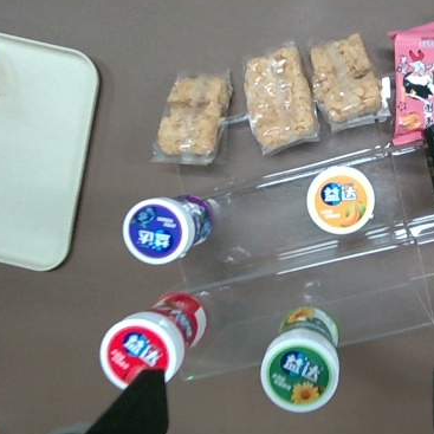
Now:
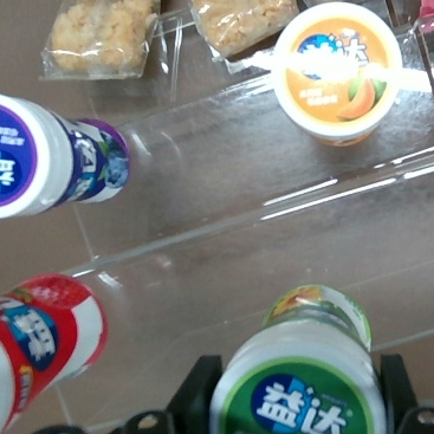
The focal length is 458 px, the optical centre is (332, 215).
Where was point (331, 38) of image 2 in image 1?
[339, 185]
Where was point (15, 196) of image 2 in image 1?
[168, 253]
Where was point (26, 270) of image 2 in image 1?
[121, 276]
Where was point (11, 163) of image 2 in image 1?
[168, 236]
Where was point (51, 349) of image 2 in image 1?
[190, 334]
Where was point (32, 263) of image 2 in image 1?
[126, 271]
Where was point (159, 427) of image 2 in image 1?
on the gripper
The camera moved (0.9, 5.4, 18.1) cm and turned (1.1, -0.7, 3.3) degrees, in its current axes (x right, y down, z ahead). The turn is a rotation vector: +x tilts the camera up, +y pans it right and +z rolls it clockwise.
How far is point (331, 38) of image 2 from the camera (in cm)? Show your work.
In image 1: (339, 185)
Lens distortion: small
Without the rotation = (339, 185) rotated by (-1.1, 0.7, -3.3) degrees = (343, 193)
Parallax in y = 193 − 38 = 155 px
Pixels from centre = 193 − 215 = -22 px
Depth = (focal length × move down − pixels from centre × move ahead) ÷ parallax = (458 × 5.4 − (-22) × 18.1) ÷ 155 = (2473.2 − (-398.2)) ÷ 155 = 2871.4 ÷ 155 = 18.5 cm
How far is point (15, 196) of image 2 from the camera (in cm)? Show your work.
In image 1: (168, 253)
Lens distortion: small
Without the rotation = (168, 253) rotated by (-1.1, 0.7, -3.3) degrees = (177, 271)
Parallax in x = 177 − 15 = 162 px
Pixels from centre = 177 − 332 = -155 px
Depth = (focal length × move right − pixels from centre × move ahead) ÷ parallax = (458 × 0.9 − (-155) × 18.1) ÷ 162 = (412.2 − (-2805.5)) ÷ 162 = 3217.7 ÷ 162 = 19.9 cm
